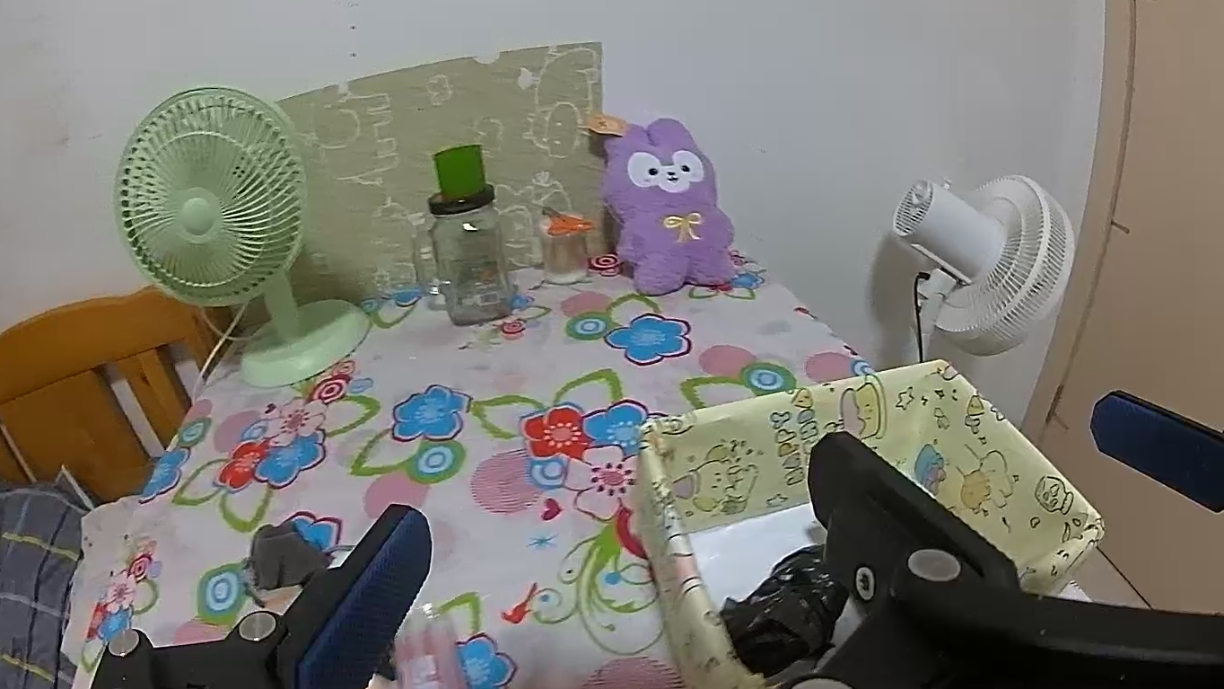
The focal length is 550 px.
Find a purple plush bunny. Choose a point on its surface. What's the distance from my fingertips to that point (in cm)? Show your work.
Where the fingertips would meet: at (654, 497), depth ≈ 13.1 cm
Purple plush bunny: at (660, 189), depth ≈ 60.2 cm
Ahead = object depth - fingertip depth = 60.2 - 13.1 = 47.1 cm
Right of the fingertips ≈ 0.7 cm
Down from the fingertips ≈ -21.8 cm
Straight-line distance = √(ahead² + right² + down²) = √(47.1² + 0.7² + (-21.8)²) = 51.9 cm
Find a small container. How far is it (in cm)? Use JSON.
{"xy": [471, 270], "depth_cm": 54.7}
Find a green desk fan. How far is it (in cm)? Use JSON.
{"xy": [212, 169], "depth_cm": 33.8}
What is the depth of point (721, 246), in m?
0.62
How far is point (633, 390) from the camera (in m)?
0.47
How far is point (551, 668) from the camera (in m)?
0.26
